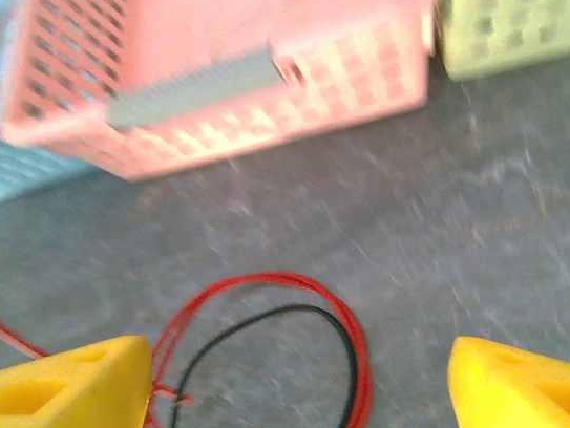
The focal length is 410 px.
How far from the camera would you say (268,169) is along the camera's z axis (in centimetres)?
23.9

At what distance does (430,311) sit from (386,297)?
0.068 ft

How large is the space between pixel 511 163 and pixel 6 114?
9.70 inches

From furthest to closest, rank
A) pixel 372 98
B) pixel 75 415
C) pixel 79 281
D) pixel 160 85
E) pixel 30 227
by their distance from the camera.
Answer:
pixel 30 227
pixel 79 281
pixel 372 98
pixel 160 85
pixel 75 415

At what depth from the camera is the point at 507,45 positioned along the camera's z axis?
0.615 feet

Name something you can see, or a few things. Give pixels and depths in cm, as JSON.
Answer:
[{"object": "pink plastic basket", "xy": [223, 37], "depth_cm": 27.7}, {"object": "grey worktop", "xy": [463, 228], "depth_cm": 19.2}]

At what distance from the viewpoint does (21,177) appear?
10.90 inches

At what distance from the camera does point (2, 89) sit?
0.684ft

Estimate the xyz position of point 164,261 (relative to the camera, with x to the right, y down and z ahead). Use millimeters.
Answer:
(-71, 28, 245)

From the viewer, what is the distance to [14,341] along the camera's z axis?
0.27 metres

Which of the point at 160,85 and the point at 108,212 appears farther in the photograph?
the point at 108,212

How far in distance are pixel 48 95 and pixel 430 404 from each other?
247 mm

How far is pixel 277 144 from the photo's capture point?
24.1 centimetres

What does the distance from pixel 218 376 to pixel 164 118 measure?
13.0 cm

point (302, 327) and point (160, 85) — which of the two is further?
point (302, 327)

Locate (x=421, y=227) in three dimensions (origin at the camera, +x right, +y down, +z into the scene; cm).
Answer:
(6.7, 0.6, 19.9)

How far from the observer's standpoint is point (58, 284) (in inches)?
10.58

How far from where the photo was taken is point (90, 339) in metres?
0.25
